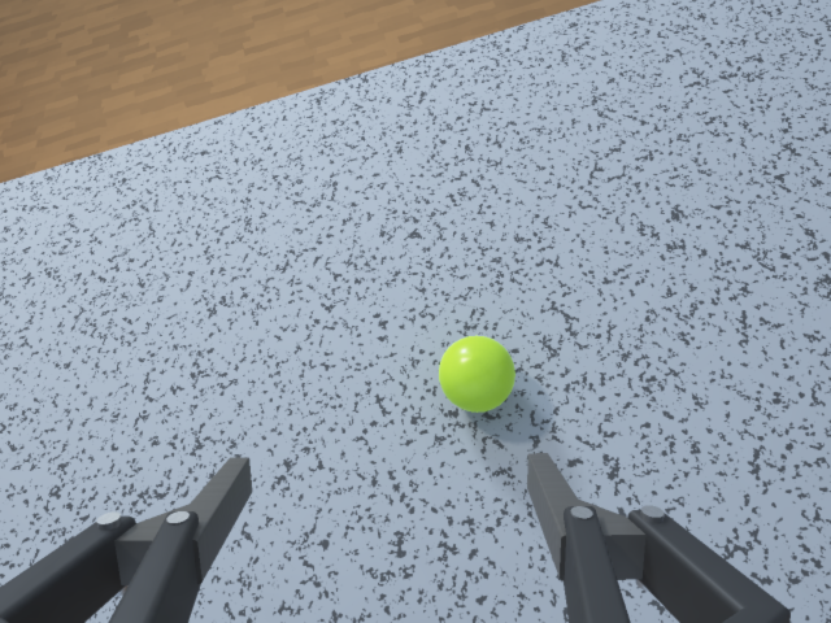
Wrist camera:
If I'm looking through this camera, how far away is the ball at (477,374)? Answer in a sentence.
The camera is separated from the ball at (477,374) by 29.3 centimeters.

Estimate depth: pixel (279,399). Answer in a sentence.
The depth of pixel (279,399) is 35.1 centimeters.

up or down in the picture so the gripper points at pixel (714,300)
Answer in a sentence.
In image space, the end effector points at pixel (714,300) after moving up.

